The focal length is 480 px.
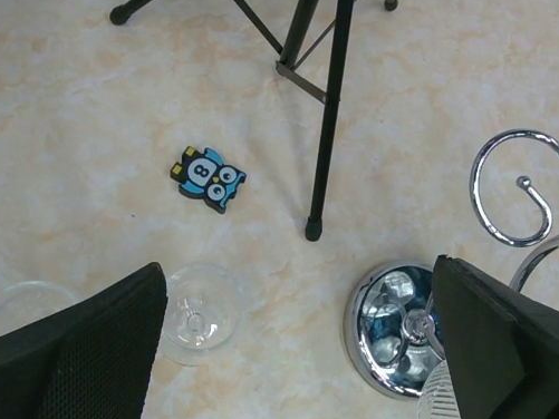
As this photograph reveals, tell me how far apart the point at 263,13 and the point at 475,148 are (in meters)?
0.321

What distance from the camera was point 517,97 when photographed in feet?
2.128

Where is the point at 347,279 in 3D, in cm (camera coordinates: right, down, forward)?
(7.5, 7.6, 52.1)

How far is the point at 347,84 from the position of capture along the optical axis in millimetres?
601

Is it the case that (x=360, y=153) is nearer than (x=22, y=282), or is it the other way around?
(x=22, y=282)

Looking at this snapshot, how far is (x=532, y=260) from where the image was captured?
0.328 meters

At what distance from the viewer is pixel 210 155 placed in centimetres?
51.7

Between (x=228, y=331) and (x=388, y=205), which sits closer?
(x=228, y=331)

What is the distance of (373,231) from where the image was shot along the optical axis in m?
0.544

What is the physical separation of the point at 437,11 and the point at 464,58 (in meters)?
0.081

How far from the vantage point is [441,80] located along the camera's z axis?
0.632 meters

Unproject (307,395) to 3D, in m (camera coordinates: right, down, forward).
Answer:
(0.028, 0.184, 0.476)

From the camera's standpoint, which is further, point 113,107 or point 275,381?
point 113,107

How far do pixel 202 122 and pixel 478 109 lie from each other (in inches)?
14.27

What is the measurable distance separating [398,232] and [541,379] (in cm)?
47.8

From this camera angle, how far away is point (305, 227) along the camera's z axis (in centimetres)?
52.9

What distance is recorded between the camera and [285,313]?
1.631ft

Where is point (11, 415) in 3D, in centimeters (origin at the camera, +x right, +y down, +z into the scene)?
(-3.8, 3.0, 7.1)

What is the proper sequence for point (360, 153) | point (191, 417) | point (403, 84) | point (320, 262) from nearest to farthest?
point (191, 417) < point (320, 262) < point (360, 153) < point (403, 84)

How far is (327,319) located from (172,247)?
0.578 ft

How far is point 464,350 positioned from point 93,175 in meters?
0.458

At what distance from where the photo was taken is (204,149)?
1.742ft

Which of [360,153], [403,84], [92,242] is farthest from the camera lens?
[403,84]
